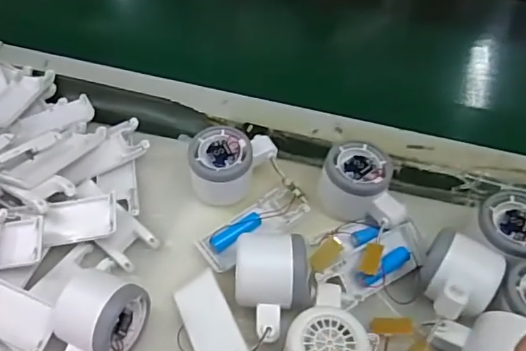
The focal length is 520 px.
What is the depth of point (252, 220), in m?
0.463
